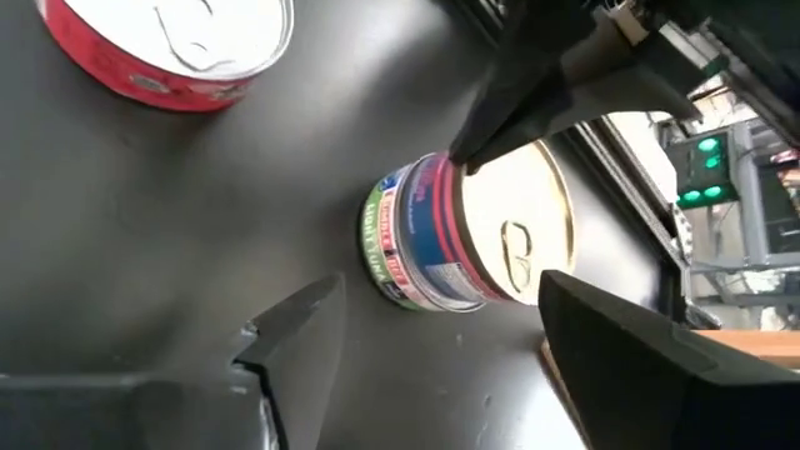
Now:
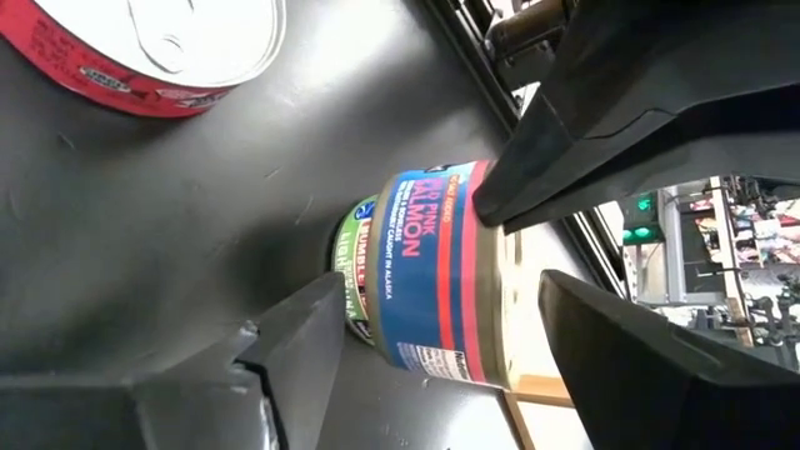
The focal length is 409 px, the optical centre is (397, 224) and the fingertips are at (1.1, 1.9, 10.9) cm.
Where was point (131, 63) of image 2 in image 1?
[166, 65]
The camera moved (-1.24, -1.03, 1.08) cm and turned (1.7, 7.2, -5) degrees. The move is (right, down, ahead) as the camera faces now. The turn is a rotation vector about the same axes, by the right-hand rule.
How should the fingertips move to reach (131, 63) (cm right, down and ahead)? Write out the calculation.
Match in image 1: (166, 65)
Lens distortion: small
With the camera's turn undone = (166, 65) rotated by (-1.7, -7.2, 5) degrees = (112, 43)
Parallax in y = 43 - 63 = -20 px
Pixels from centre = 43 - 224 = -181 px
Depth = (focal length * move down - pixels from centre * move ahead) / parallax = (409 * (-1.03) - (-181) * 1.08) / (-20) = (-421.27 - (-195.48)) / (-20) = -225.79 / (-20) = 11.3 cm
Right of the camera ~ -7.5 cm
Down from the camera ~ -4.5 cm
Offset = (right, down, depth) - fingertips = (-7.5, -4.5, 11.3) - (1.1, 1.9, 10.9) = (-8.6, -6.4, 0.4) cm
Between the fingers? no
